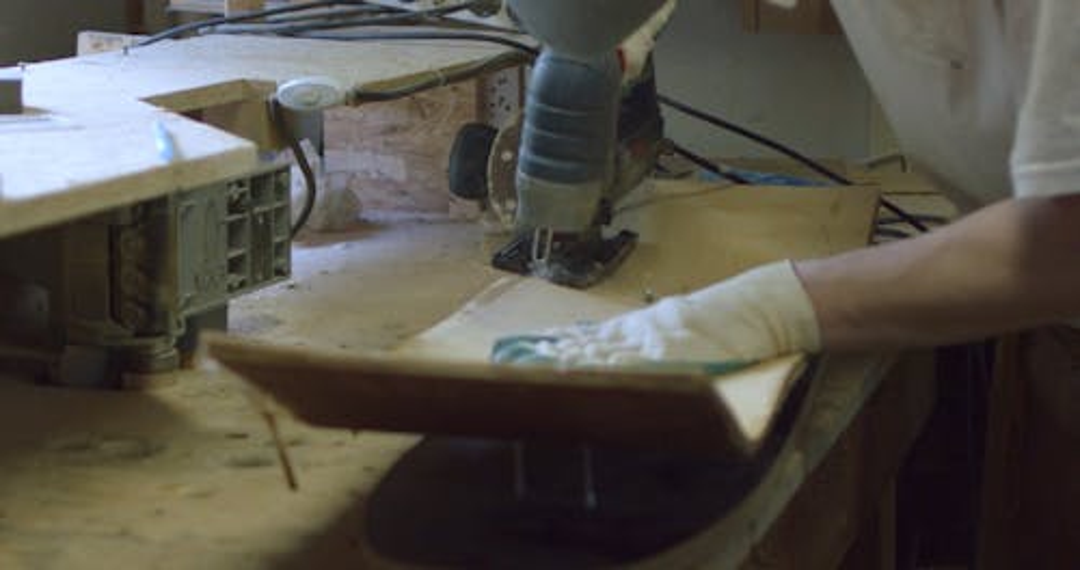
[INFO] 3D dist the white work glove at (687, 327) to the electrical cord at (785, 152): 3.2 ft
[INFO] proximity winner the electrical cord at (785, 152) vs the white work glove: the white work glove
